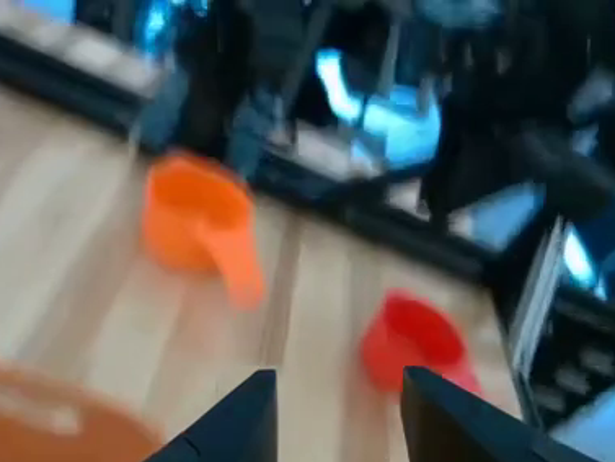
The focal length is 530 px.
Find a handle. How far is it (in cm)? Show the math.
Pixel: (229, 244)
Edge pixels: (222, 230), (260, 300)
Apparent size = √((260 - 222)² + (300 - 230)²) = 80 px
True size ≈ 6.0 cm
Depth = focal length · true size / apparent size = 530 · 6.0 / 80 = 39.8 cm
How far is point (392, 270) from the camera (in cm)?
57.3
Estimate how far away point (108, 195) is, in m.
0.466
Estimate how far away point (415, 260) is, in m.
0.600
